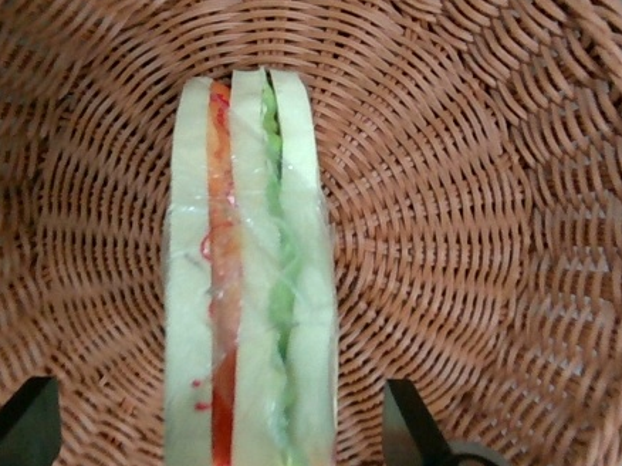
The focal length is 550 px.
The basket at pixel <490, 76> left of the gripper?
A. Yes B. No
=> B
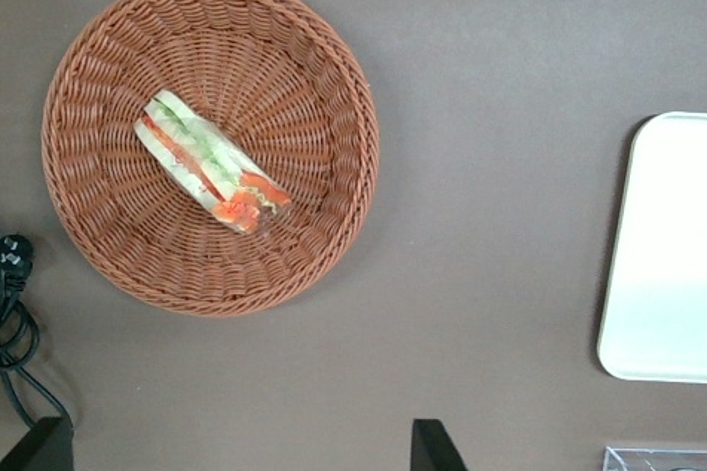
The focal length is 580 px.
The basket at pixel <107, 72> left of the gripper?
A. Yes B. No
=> A
